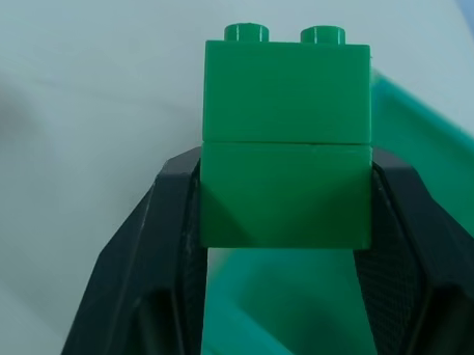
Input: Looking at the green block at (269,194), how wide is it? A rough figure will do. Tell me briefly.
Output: The green block at (269,194): about 2 cm.
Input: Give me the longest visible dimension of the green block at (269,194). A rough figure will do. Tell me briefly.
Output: Probably 3 cm.
